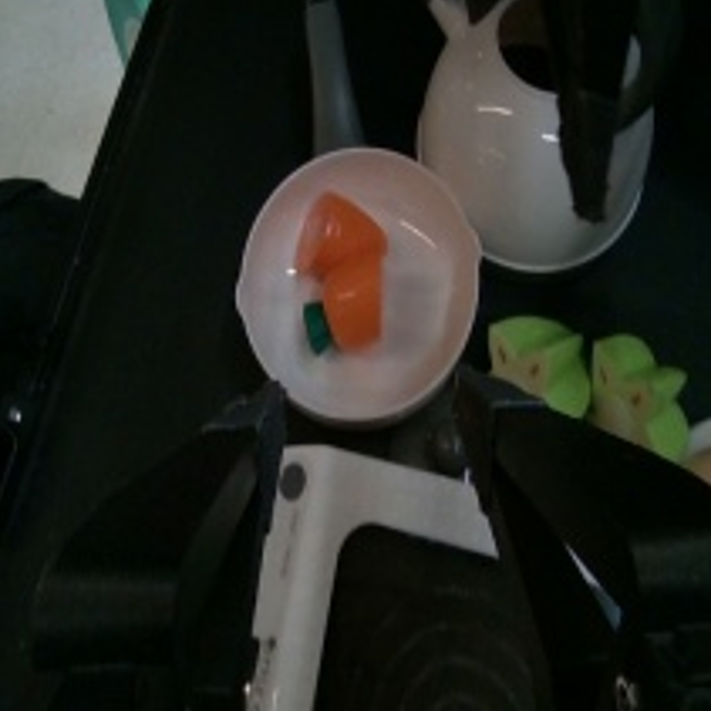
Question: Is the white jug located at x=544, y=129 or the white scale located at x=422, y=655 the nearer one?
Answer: The white scale

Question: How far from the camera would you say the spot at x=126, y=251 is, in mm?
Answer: Roughly 296mm

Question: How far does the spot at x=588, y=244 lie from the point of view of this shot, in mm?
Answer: Roughly 261mm

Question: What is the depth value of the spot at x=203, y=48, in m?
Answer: Roughly 0.342m

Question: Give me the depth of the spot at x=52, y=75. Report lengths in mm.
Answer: Roughly 1281mm

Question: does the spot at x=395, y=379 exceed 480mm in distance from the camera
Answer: No

